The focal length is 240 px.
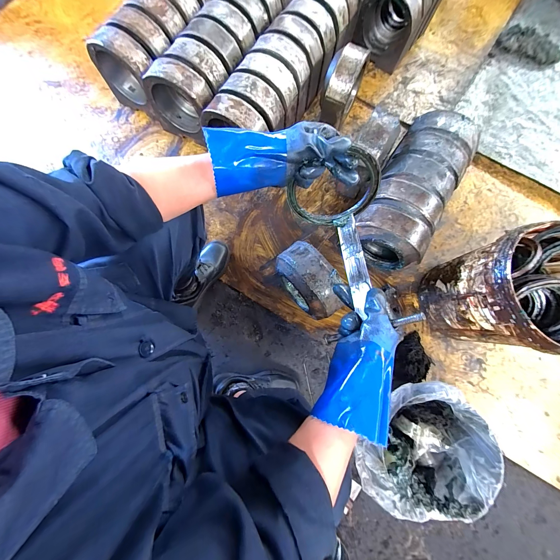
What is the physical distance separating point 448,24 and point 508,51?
286 millimetres

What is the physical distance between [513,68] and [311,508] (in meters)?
1.722

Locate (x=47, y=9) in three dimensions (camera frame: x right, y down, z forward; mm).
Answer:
(-929, -1078, 949)

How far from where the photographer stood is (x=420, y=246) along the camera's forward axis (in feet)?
2.136

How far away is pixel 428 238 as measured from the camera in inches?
26.51

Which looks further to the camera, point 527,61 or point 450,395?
point 527,61

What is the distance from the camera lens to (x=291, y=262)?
0.622m

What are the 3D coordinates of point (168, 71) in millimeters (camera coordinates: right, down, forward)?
(-325, -611, 696)

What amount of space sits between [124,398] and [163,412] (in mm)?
55

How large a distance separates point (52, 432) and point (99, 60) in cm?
109.3

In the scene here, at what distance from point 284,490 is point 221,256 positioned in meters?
0.647

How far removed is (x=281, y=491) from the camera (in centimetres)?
24.4

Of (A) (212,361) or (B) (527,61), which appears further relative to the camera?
(B) (527,61)

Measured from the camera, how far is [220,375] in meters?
0.729

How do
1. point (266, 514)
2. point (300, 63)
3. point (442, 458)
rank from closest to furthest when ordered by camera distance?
point (266, 514)
point (442, 458)
point (300, 63)

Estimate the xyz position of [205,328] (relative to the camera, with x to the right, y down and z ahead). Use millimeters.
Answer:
(-244, 161, 783)

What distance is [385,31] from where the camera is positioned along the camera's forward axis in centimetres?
94.5

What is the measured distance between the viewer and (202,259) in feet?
2.513

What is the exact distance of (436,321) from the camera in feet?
2.542

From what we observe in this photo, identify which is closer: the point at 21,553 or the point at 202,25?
the point at 21,553

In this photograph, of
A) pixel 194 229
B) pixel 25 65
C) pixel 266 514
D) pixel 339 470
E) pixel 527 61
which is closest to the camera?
pixel 266 514

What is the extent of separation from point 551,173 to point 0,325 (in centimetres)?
150.6

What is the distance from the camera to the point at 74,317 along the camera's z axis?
251 mm
